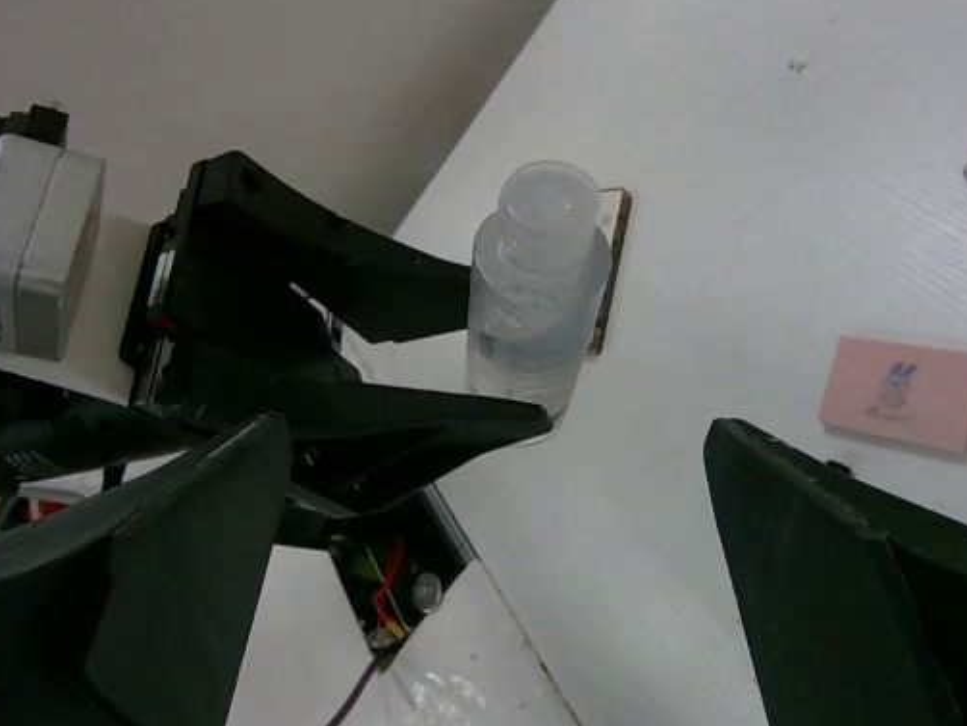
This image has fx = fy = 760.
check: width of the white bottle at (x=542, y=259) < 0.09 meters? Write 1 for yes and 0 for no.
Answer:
1
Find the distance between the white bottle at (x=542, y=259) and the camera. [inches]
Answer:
8 inches
